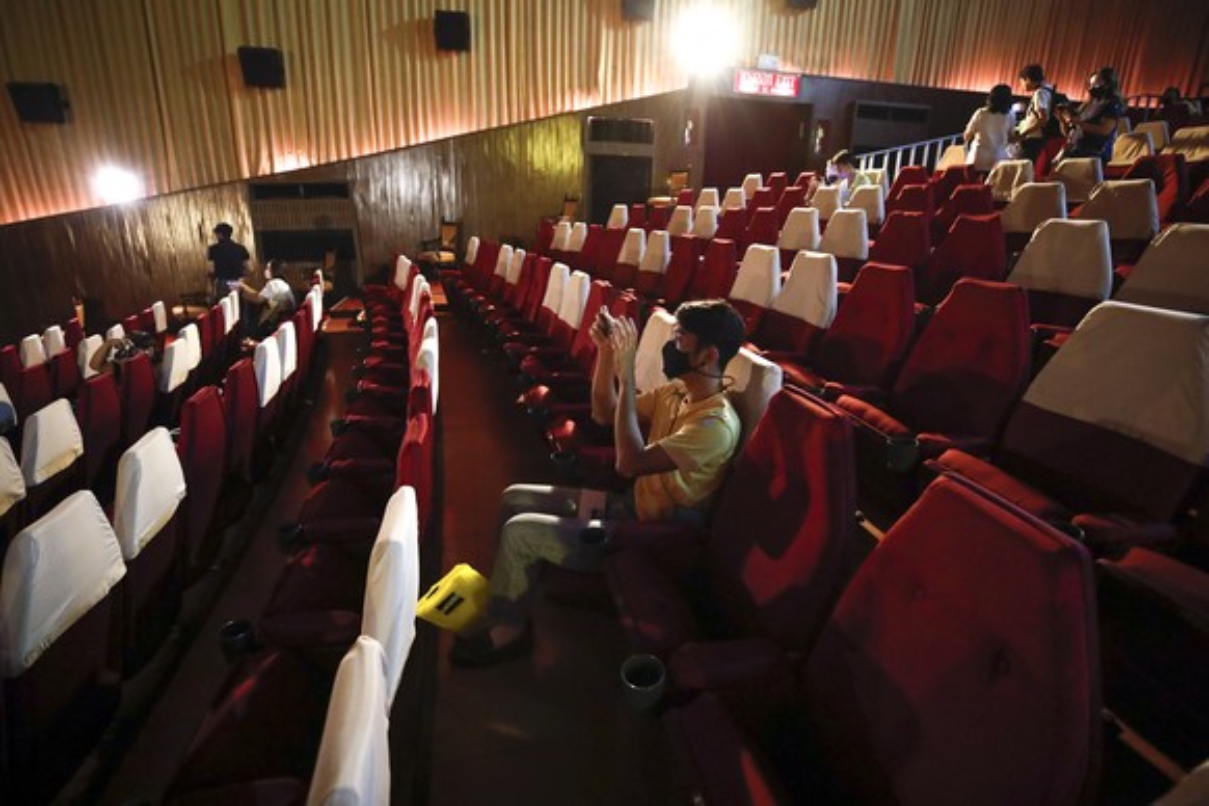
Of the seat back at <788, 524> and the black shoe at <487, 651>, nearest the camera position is the seat back.
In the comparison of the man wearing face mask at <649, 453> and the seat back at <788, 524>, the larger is the man wearing face mask.
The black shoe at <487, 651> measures 0.10 metres across.
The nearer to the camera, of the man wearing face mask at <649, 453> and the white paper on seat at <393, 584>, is the white paper on seat.
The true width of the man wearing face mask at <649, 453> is 0.44 metres.
